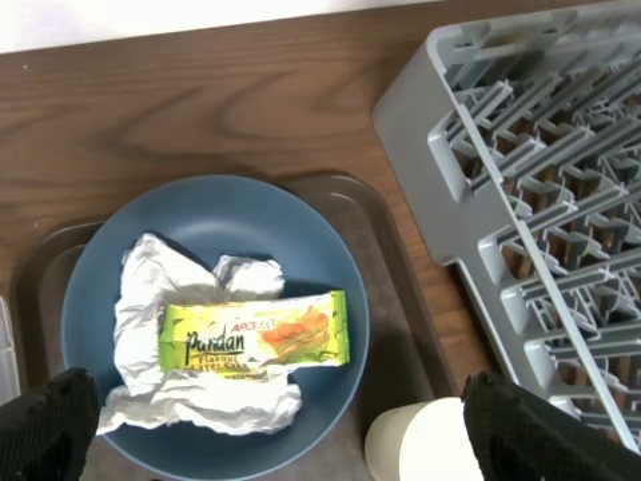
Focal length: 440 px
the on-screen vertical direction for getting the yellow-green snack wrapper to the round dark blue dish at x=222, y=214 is up
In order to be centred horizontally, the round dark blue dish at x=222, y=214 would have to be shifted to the right.
